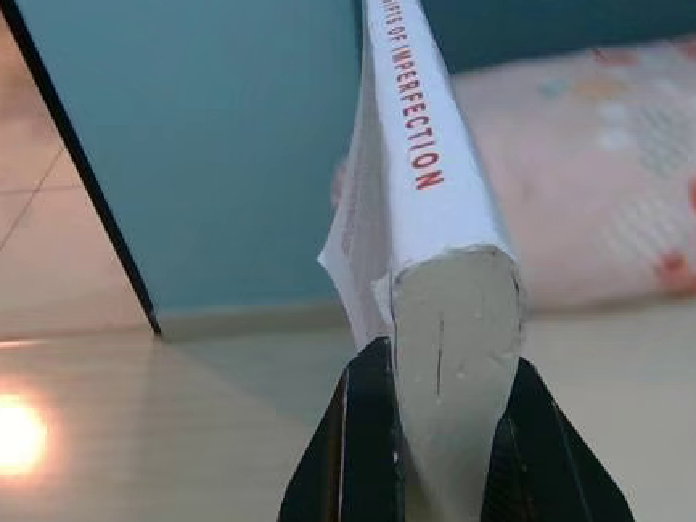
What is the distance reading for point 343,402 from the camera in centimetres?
8.1

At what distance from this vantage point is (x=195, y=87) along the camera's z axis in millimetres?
932

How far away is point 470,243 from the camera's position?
6.7 centimetres

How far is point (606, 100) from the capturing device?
572 mm

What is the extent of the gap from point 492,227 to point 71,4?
96.4cm

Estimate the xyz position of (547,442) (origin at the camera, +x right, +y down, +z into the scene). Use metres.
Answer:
(0.022, 0.020, 0.072)

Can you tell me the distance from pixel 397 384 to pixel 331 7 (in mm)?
856

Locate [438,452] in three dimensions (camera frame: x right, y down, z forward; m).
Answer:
(0.011, 0.023, 0.076)

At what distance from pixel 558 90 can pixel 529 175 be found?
0.394 feet

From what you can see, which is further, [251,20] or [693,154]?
[251,20]

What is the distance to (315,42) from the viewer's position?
88.2 cm

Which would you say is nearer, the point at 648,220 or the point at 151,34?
the point at 648,220

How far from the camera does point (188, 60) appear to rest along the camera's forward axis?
2.987 ft

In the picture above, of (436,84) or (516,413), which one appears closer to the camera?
(516,413)

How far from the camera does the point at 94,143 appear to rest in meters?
1.003

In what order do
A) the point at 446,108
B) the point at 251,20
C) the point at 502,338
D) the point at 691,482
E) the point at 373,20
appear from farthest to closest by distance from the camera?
the point at 251,20, the point at 691,482, the point at 373,20, the point at 446,108, the point at 502,338

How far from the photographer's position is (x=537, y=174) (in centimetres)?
54.0

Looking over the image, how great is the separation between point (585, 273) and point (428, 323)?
1.621 ft

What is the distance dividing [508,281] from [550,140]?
20.63 inches

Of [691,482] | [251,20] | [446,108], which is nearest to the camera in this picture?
[446,108]

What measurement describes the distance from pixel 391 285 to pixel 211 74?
0.907 m

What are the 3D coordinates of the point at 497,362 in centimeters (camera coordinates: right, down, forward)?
(1.7, 1.1, 7.1)

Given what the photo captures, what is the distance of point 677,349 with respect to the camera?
0.503m
